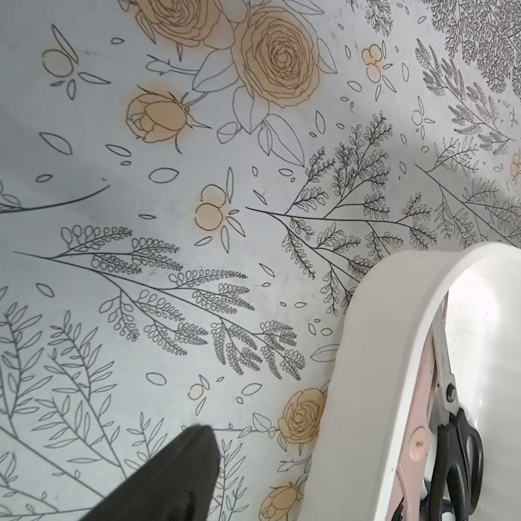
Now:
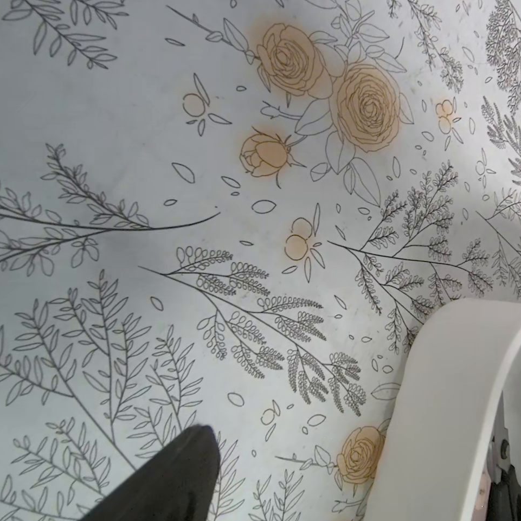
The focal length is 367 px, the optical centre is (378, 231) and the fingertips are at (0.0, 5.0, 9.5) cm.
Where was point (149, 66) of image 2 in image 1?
out of view
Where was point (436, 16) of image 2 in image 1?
out of view
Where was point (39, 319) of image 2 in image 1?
out of view
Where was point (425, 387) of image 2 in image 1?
[360, 347]
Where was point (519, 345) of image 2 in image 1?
[444, 293]
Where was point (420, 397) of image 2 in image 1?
[355, 357]
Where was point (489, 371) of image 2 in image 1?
[412, 322]
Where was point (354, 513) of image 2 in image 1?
[302, 470]
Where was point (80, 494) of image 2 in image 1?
out of view
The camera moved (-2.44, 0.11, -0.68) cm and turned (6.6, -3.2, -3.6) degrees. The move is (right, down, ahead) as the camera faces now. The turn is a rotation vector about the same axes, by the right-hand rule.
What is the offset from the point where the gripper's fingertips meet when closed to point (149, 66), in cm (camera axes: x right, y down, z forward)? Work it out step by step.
Same point in image 1: out of view, so can't triangulate
Depth by eye ≈ 12.5 cm
Right of the camera ≈ -7.8 cm
Down from the camera ≈ -5.3 cm
From the fingertips = (right, down, depth) - fingertips = (-7.8, -5.3, 12.5) - (0.0, 5.0, 9.5) = (-7.8, -10.3, 3.0) cm
Between the fingers? no
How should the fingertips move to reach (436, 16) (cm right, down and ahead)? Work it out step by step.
Same point in image 1: out of view, so can't triangulate
Depth by eye ≈ 19.9 cm
Right of the camera ≈ 3.1 cm
Down from the camera ≈ -11.0 cm
From the fingertips = (right, down, depth) - fingertips = (3.1, -11.0, 19.9) - (0.0, 5.0, 9.5) = (3.1, -16.0, 10.4) cm
Between the fingers? no
